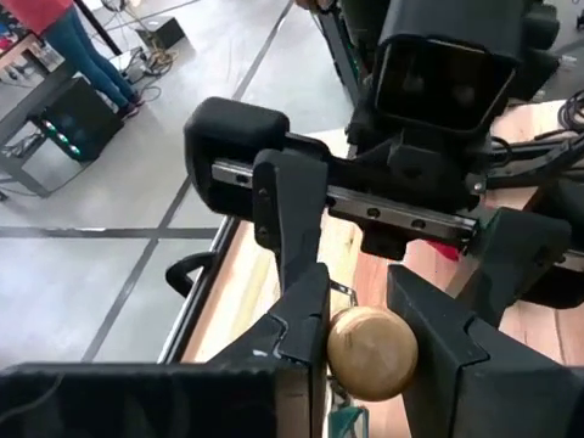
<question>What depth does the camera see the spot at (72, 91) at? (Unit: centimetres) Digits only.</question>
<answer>299.6</answer>
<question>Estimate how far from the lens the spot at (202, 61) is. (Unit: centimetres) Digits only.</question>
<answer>369.0</answer>
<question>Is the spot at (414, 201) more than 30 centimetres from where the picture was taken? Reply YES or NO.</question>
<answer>NO</answer>
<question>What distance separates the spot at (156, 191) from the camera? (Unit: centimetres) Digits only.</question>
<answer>256.5</answer>
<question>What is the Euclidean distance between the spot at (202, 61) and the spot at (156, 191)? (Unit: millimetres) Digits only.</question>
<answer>1700</answer>
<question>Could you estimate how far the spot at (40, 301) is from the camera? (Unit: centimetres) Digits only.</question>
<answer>230.1</answer>
